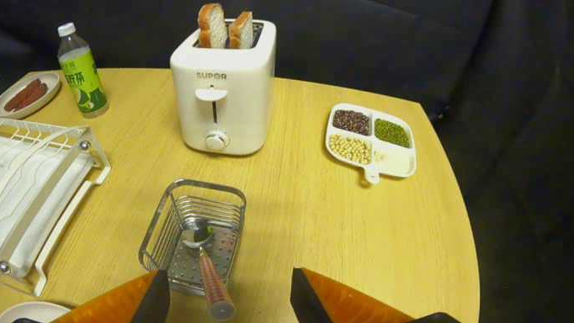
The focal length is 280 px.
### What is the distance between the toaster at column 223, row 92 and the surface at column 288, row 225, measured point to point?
7.5 in

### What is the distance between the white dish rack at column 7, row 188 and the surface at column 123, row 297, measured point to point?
15.1 in

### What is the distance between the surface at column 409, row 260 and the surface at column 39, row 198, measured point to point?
17.2 in

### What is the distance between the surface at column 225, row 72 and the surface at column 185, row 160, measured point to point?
6.3 in

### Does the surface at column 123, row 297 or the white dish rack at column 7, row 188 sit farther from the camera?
The white dish rack at column 7, row 188

